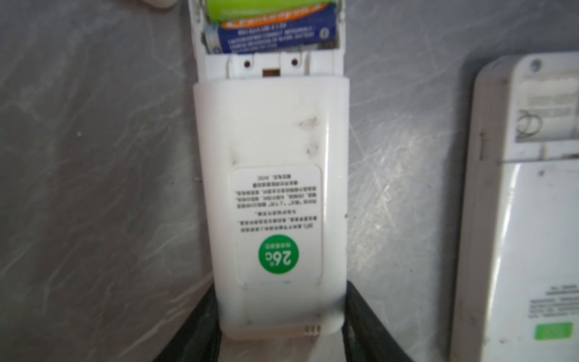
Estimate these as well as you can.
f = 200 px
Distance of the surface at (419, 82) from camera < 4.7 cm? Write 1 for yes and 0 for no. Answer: 0
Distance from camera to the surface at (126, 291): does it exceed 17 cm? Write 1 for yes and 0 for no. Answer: 0
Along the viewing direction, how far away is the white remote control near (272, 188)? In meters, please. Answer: about 0.071 m
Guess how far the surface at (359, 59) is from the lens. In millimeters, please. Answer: about 81 mm
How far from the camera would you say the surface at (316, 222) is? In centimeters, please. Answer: about 7.3 cm
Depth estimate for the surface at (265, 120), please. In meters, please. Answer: about 0.068 m
